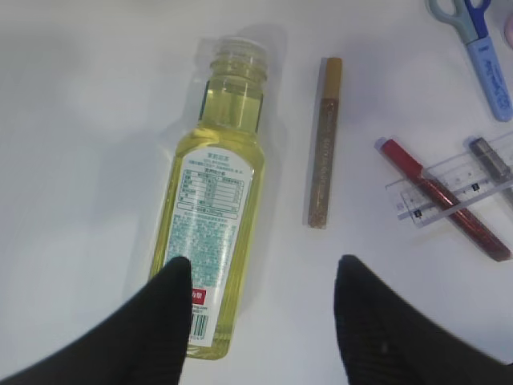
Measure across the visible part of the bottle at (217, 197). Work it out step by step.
Actual size ≈ 5.8 cm
Edges: (167, 188), (257, 205)
Size in the image = sqrt((257 - 167)^2 + (205 - 188)^2) = 92 px
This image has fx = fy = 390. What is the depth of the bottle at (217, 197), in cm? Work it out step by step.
Distance from the camera = focal length * actual size / size in the image = 390 * 5.8 / 92 = 24.6 cm
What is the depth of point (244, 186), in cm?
24.3
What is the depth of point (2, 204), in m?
0.29
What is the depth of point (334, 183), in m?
0.31
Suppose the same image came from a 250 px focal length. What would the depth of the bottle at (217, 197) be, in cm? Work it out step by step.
Distance from the camera = focal length * actual size / size in the image = 250 * 5.8 / 92 = 15.8 cm
